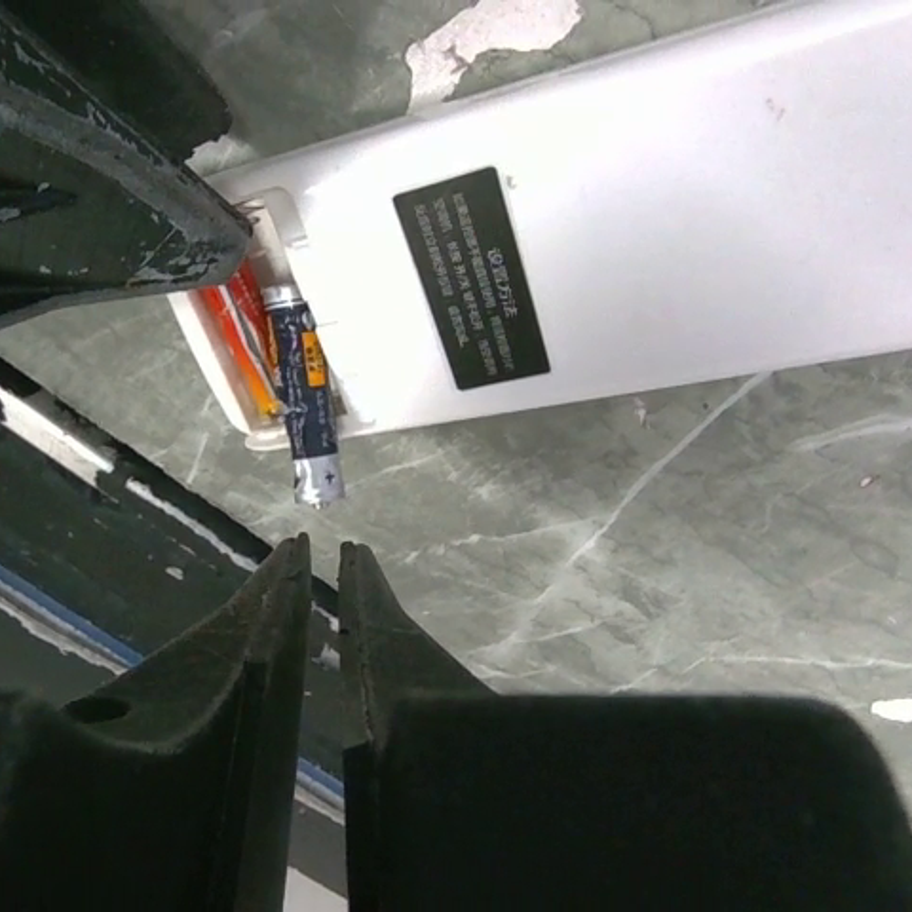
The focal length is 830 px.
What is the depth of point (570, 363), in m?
0.141
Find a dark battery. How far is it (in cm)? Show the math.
Pixel: (306, 411)
Opposite edges: (286, 283), (324, 504)
Size in pixels = sqrt((324 - 286)**2 + (504 - 283)**2) = 224 px
Real size ~ 4.2 cm
Depth = focal length * real size / size in pixels = 830 * 4.2 / 224 = 15.6 cm
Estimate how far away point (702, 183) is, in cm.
12.0
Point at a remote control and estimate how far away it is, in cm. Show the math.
Pixel: (677, 211)
Opposite edges: (602, 58), (655, 388)
Size in pixels = sqrt((655 - 602)**2 + (388 - 58)**2) = 334 px
Real size ~ 5.3 cm
Depth = focal length * real size / size in pixels = 830 * 5.3 / 334 = 13.2 cm
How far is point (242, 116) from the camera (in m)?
0.148
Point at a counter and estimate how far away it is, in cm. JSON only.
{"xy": [770, 532], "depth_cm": 17.2}
